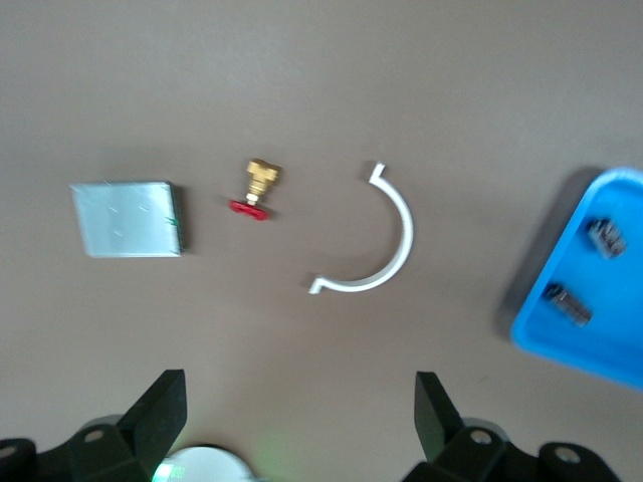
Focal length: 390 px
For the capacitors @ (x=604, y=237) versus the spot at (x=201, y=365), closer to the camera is the capacitors @ (x=604, y=237).
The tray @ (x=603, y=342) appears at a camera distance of 55.9 cm.
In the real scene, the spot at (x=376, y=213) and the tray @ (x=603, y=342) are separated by 38.4 cm, point to point.
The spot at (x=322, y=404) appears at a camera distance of 62.5 cm.
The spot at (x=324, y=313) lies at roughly 57.7 cm from the camera.
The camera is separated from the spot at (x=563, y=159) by 49.1 cm.
